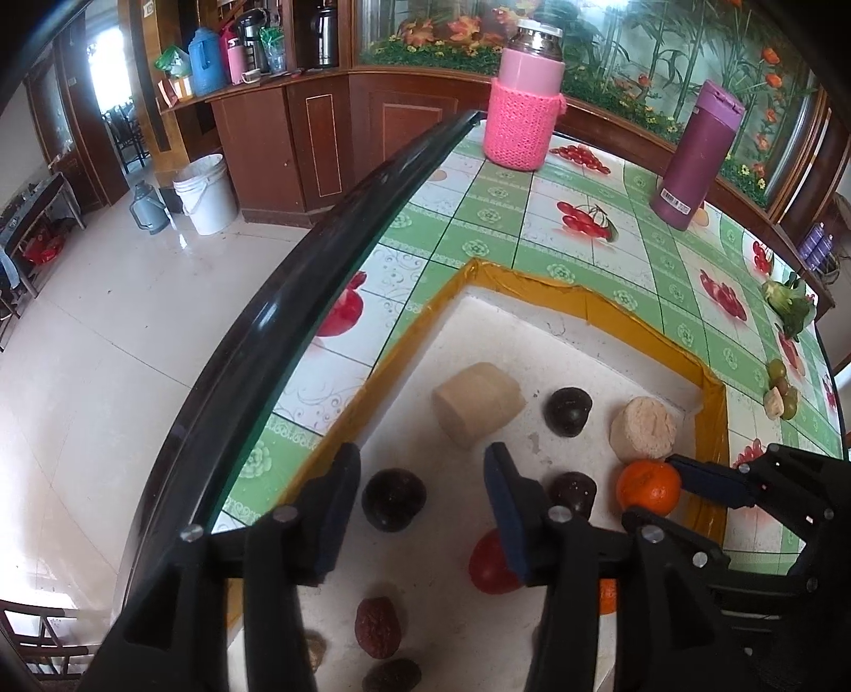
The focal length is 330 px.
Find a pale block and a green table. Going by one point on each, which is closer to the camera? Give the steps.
Pale block: pixel (476, 408), depth ≈ 14.0 cm
Green table: pixel (532, 213), depth ≈ 26.7 cm
Comparison: 14.0 < 26.7
Closer: pale block
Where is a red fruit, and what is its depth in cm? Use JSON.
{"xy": [492, 565], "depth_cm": 10.9}
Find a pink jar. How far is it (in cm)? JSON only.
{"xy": [524, 107], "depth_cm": 24.2}
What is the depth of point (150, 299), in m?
1.144
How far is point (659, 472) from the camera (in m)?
0.121
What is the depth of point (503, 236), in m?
0.245
